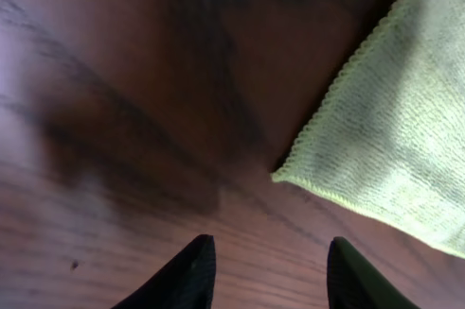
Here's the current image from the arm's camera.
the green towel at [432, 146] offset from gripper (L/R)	7.7 centimetres to the right
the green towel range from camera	14.3 centimetres
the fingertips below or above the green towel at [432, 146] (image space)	below
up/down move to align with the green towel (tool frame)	0.7 centimetres up
